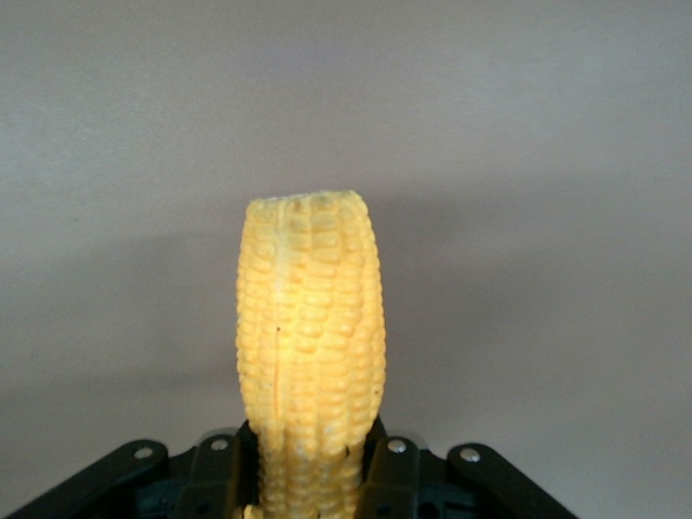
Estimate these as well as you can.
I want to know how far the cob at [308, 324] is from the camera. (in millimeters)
Estimated at 120 mm.
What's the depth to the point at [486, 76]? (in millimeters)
That's 234 mm.
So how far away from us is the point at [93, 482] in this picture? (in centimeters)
Around 10.0 cm.
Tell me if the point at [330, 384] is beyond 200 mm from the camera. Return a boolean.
False
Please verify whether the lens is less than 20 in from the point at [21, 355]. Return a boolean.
True
